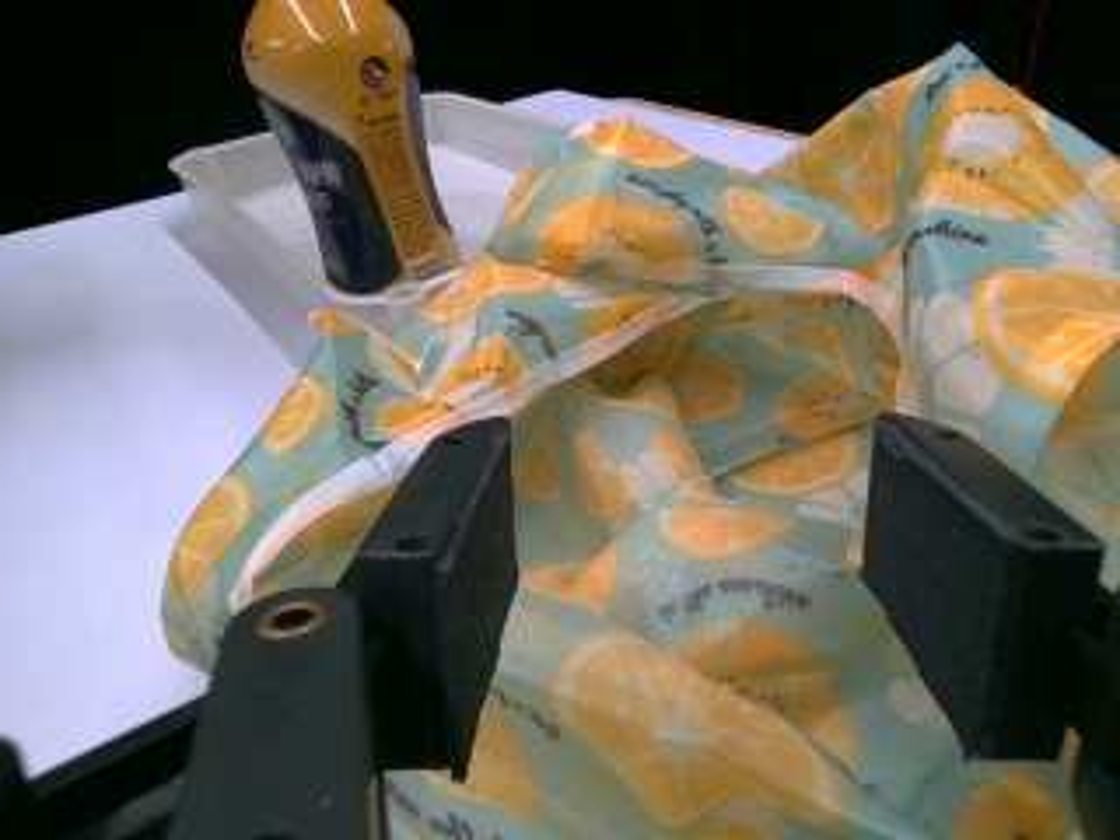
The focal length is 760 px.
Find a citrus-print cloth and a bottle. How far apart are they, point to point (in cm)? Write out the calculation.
Citrus-print cloth: at (953, 271), depth ≈ 14.1 cm
Bottle: at (327, 47), depth ≈ 27.0 cm
Offset across the image ≈ 19.8 cm
Depth offset = 27.0 - 14.1 = 12.9 cm
Distance = √(offset across the image² + depth offset²) = √(19.8² + 12.9²) = 23.6 cm
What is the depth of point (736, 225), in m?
0.224
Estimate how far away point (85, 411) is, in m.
0.324
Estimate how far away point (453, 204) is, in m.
0.485
